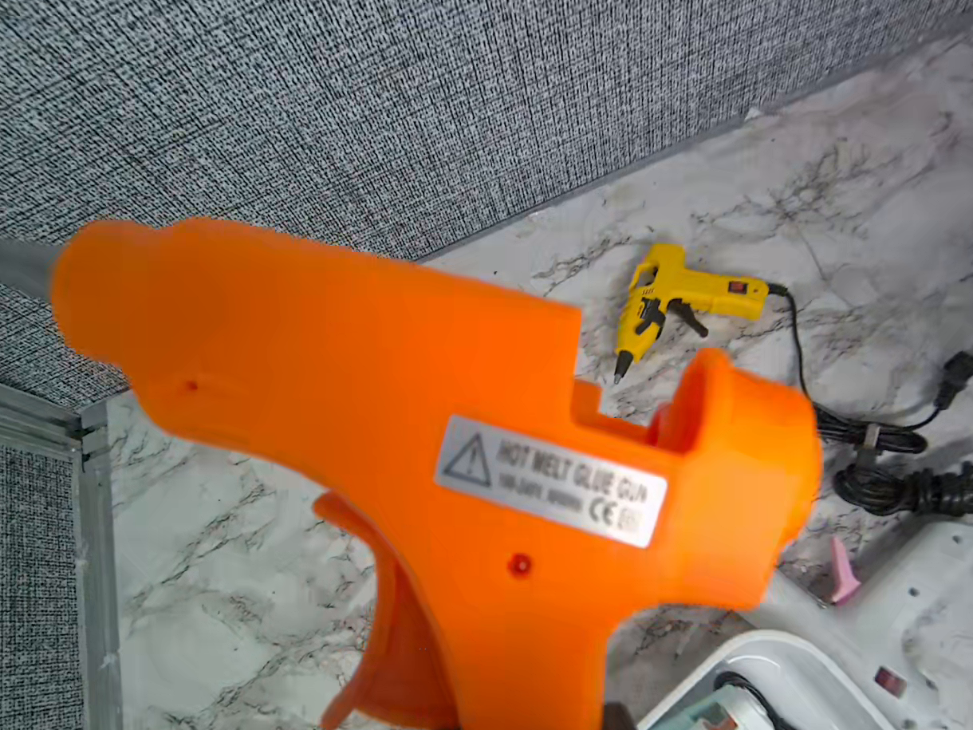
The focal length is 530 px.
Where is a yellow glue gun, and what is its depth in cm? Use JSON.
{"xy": [672, 290], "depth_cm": 45.7}
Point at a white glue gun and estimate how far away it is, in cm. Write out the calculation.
Location: (858, 629)
Opposite edges: (839, 664), (941, 521)
Span in the image = sqrt((941 - 839)^2 + (664 - 521)^2) = 176 px
Physical span: about 12.5 cm
Depth = focal length * physical span / span in the image = 530 * 12.5 / 176 = 37.6 cm
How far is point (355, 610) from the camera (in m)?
0.456
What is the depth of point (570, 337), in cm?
6.4
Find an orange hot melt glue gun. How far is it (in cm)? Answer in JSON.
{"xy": [539, 519], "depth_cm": 6.5}
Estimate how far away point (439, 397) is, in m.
0.065
